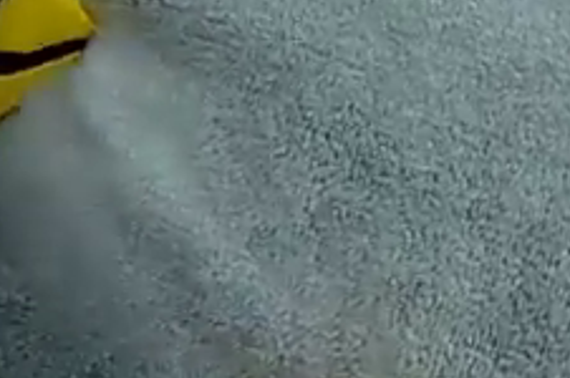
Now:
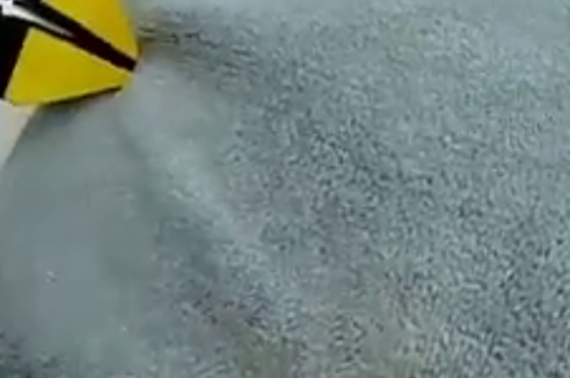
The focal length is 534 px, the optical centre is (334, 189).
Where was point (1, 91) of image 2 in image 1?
moved
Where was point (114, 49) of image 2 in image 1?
moved
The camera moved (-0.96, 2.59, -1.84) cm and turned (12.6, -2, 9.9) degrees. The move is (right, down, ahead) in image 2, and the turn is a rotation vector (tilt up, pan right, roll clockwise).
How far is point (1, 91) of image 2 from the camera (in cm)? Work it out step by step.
Match in image 1: it moved, so can't triangulate
Depth by eye ≈ 11.5 cm
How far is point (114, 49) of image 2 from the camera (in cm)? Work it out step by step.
Match in image 1: it moved, so can't triangulate
Depth by eye ≈ 14.3 cm
